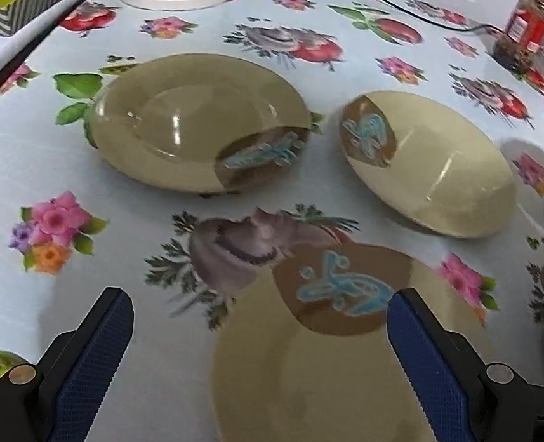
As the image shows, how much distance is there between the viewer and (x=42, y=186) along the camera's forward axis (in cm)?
21.6

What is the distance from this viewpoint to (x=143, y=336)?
17.8cm

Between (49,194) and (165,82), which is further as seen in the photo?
(165,82)

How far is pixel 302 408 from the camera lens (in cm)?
16.7

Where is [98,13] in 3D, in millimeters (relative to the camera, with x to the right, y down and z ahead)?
(-191, -227, 357)

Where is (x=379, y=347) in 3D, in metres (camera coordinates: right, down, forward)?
(0.056, 0.066, 0.191)

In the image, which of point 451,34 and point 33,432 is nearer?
point 33,432

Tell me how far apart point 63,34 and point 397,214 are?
35.2cm

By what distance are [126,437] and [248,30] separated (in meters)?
0.373

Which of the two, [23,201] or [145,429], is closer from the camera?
[145,429]

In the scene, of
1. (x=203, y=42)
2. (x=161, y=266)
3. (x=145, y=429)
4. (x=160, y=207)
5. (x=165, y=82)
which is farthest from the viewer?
(x=203, y=42)

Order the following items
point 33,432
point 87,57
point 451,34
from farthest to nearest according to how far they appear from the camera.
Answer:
1. point 451,34
2. point 87,57
3. point 33,432

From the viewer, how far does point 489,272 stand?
23.5cm

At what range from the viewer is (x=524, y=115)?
380 mm

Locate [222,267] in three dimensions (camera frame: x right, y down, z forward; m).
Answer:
(-0.026, 0.025, 0.208)

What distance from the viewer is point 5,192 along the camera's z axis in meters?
0.207

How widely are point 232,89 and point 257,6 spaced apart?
0.673 ft

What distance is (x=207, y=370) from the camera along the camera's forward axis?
0.174 m

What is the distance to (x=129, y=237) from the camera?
0.208 meters

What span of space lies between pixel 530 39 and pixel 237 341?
53.3cm

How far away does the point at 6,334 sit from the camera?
160mm

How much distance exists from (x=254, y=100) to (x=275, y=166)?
0.250 feet
